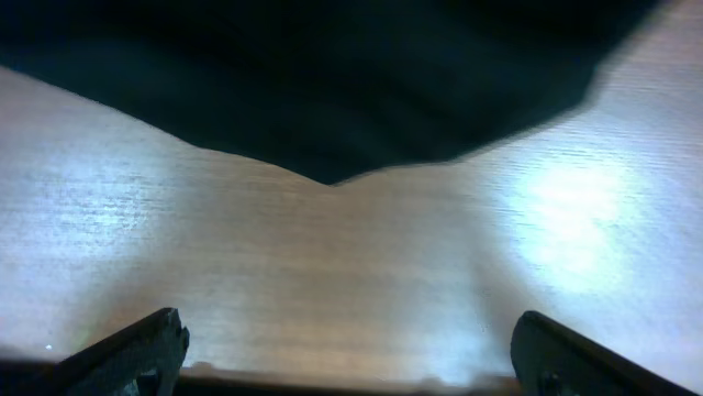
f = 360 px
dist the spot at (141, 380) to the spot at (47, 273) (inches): 10.6
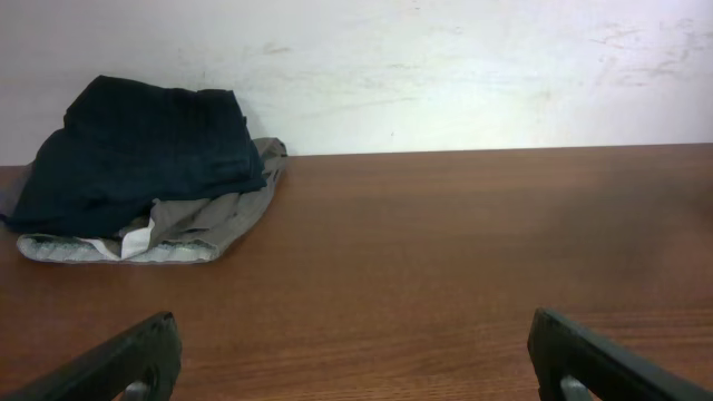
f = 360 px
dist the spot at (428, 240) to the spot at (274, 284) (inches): 7.0
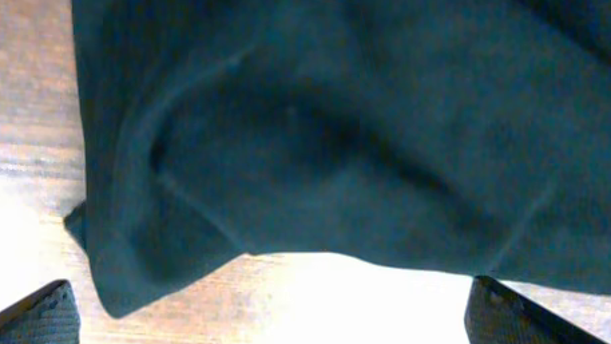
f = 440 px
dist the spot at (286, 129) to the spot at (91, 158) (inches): 2.9
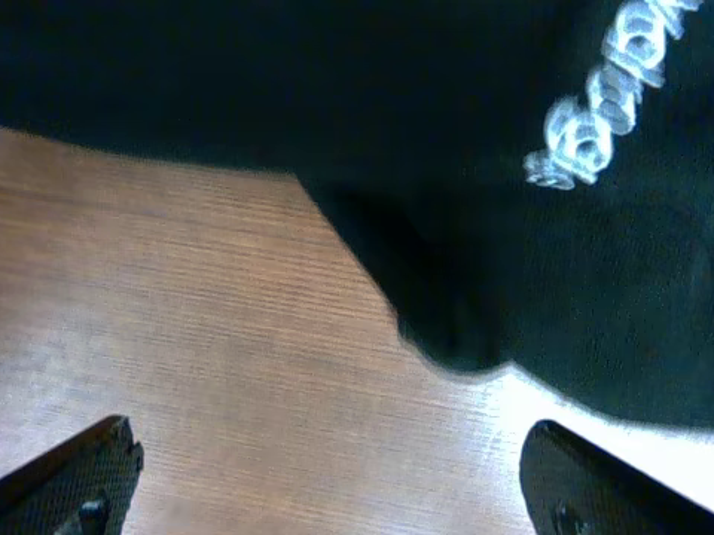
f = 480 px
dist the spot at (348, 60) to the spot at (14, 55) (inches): 3.1
